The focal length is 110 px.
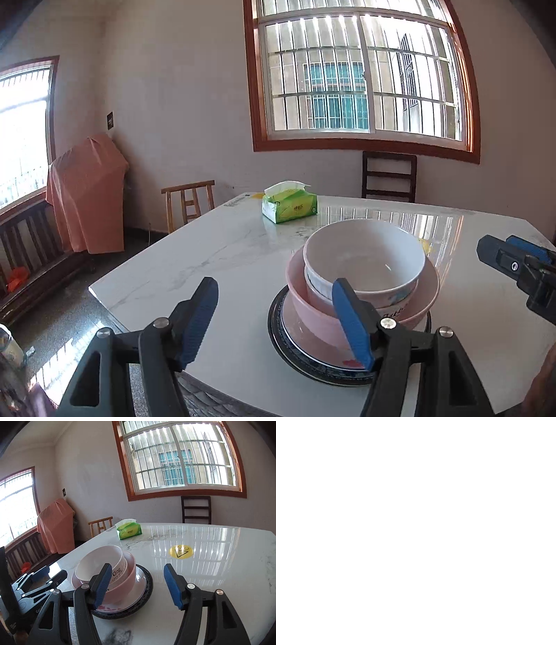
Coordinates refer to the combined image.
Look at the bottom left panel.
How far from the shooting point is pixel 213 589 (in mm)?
195

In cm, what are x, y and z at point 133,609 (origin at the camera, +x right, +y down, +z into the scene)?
(-0.8, 14.3, 17.9)

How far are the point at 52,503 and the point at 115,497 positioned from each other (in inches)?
65.41

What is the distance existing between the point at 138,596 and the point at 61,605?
17.7 centimetres

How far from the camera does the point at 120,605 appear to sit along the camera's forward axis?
0.194 m

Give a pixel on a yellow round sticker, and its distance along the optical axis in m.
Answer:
(180, 552), 0.381 m

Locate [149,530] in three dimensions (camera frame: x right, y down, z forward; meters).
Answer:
(0.073, -0.046, 0.643)

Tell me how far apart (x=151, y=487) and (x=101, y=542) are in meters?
1.100

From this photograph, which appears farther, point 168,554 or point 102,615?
point 168,554

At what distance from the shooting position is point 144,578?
24.7cm

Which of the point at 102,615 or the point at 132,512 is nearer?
the point at 102,615

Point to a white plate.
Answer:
(138, 581)

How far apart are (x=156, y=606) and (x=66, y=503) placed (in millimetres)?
2626

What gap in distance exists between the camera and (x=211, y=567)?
26.5 centimetres

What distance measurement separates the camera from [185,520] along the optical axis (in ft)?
3.697

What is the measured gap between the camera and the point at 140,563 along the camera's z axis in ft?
1.214

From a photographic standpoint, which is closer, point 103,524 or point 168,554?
point 168,554

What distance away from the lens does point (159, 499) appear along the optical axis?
1182mm

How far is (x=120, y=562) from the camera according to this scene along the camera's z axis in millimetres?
192
